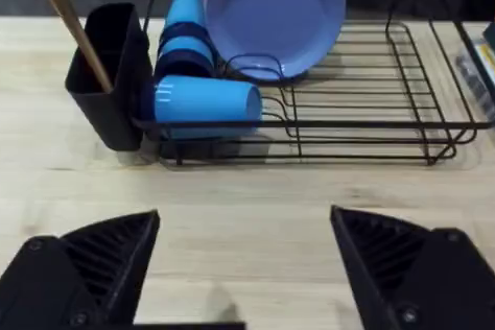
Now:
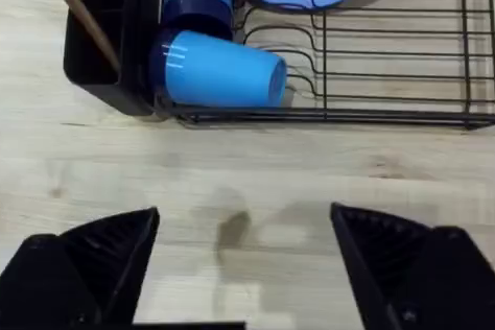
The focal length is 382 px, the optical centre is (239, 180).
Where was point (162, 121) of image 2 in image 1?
[147, 165]
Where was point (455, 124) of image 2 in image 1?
[418, 158]
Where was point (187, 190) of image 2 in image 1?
[168, 224]
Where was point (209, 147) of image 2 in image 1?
[192, 185]
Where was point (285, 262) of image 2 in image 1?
[272, 291]
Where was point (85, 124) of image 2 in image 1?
[72, 169]
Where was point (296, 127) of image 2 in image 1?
[274, 167]
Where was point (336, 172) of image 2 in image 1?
[316, 203]
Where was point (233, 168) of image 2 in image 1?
[215, 203]
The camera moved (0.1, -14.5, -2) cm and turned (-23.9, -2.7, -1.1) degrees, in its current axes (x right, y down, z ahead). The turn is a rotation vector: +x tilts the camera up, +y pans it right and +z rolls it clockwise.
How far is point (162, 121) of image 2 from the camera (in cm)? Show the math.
In image 1: (147, 165)
Lens distortion: small
Corrected for the turn = (147, 165) rotated by (23.9, 2.7, 1.1) degrees = (159, -8)
Parallax in y = -8 - 121 = -129 px
Pixels from centre = -8 - 180 = -188 px
Depth = (focal length * move down - pixels from centre * move ahead) / parallax = (382 * (-14.5) - (-188) * (-2)) / (-129) = (-5539 - 376) / (-129) = -5915 / (-129) = 45.9 cm
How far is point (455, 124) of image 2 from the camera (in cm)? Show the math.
In image 1: (418, 158)
Lens distortion: small
Corrected for the turn = (418, 158) rotated by (23.9, 2.7, 1.1) degrees = (466, -15)
Parallax in y = -15 - 124 = -139 px
Pixels from centre = -15 - 180 = -195 px
Depth = (focal length * move down - pixels from centre * move ahead) / parallax = (382 * (-14.5) - (-195) * (-2)) / (-139) = (-5539 - 390) / (-139) = -5929 / (-139) = 42.7 cm
